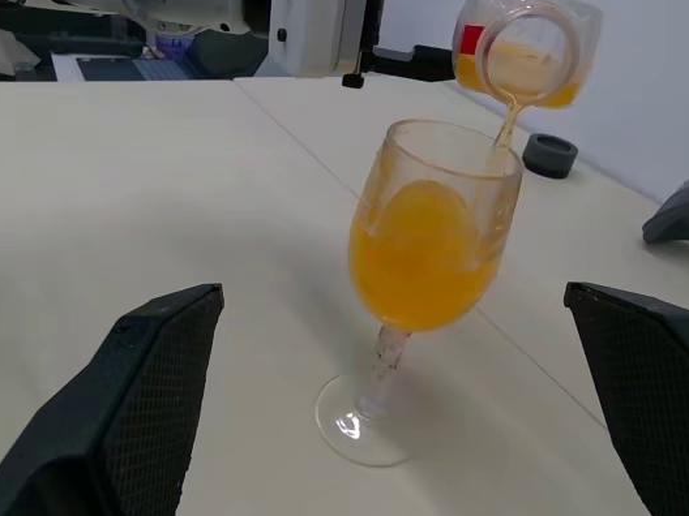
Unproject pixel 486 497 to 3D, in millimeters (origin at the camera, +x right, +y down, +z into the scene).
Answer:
(75, 127, 272)

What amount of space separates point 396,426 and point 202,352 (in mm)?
233

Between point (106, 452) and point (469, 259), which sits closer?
point (106, 452)

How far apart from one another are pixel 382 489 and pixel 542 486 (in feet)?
0.293

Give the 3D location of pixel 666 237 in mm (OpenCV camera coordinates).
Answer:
(336, -21, 528)

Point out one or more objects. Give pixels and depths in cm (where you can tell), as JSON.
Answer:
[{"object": "thin stream", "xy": [505, 127]}, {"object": "orange drink", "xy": [426, 256], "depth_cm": 22.0}]

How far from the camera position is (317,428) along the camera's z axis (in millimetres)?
292

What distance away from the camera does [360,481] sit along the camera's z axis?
27.0 centimetres

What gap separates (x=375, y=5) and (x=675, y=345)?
0.222 metres

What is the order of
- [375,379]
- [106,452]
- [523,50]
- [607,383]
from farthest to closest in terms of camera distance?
[375,379], [523,50], [607,383], [106,452]

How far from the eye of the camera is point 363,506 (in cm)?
25.9

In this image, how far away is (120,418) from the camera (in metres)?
0.061

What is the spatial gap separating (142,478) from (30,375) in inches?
10.62

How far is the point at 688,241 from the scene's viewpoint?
55.4 cm

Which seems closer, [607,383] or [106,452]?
[106,452]

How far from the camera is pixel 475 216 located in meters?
0.215

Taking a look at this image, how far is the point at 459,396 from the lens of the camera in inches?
12.80

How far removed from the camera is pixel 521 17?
0.678 ft
